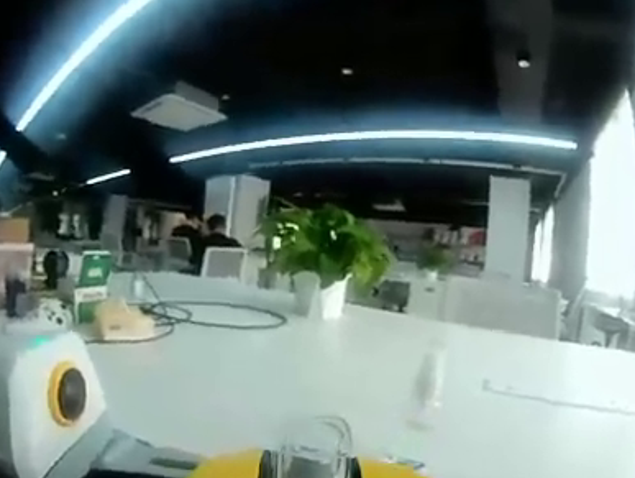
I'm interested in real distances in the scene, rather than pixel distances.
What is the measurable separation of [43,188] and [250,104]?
148.30 inches

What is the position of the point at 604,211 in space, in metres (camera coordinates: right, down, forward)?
(2.896, -0.421, 2.666)

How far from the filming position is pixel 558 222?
14.145 ft

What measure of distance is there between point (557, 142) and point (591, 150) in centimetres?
53.3

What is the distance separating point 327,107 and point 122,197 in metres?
3.47

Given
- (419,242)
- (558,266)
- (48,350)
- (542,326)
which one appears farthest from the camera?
(419,242)

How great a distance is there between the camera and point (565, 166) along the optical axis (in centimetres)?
390.7

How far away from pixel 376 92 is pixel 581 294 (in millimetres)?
2599

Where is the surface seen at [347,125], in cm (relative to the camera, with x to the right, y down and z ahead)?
(33.9, -134.5, 396.3)

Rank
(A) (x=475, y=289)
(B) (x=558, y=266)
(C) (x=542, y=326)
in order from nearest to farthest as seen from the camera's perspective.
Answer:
(C) (x=542, y=326) → (A) (x=475, y=289) → (B) (x=558, y=266)

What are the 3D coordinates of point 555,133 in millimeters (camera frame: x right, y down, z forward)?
(2609, -1286, 3121)

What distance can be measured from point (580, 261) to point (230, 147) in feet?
15.15

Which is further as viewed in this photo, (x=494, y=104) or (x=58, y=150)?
(x=58, y=150)

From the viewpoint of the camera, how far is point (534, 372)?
574mm

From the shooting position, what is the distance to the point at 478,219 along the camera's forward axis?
4993 millimetres

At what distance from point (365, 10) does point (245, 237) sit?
12.842 ft

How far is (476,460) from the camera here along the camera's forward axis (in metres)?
0.27

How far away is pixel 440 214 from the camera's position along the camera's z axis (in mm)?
5137

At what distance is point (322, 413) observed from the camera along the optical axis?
369 millimetres

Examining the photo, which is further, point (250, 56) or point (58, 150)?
point (58, 150)

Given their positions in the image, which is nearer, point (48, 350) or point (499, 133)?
point (48, 350)

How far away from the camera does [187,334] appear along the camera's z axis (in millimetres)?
650

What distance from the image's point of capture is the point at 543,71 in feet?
7.50
